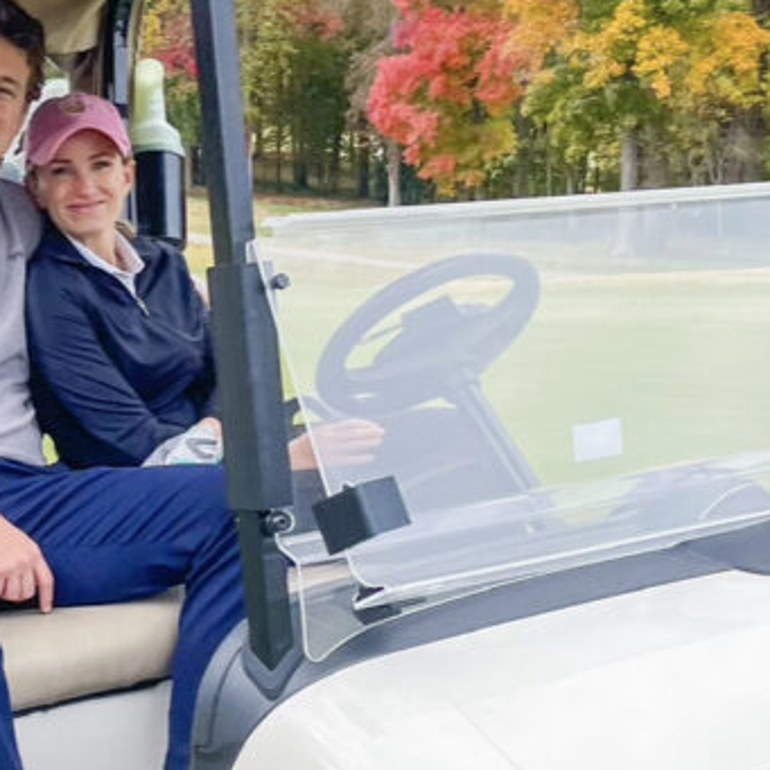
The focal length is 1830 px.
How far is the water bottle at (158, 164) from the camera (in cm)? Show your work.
Opposite edges: (154, 58), (163, 240)
Real size ≈ 37.9 cm
Size in the image = √((163 − 154)² + (240 − 58)²) = 182 px
Distance from the camera = focal length × real size ÷ size in the image = 1830 × 37.9 ÷ 182 = 381.1 cm
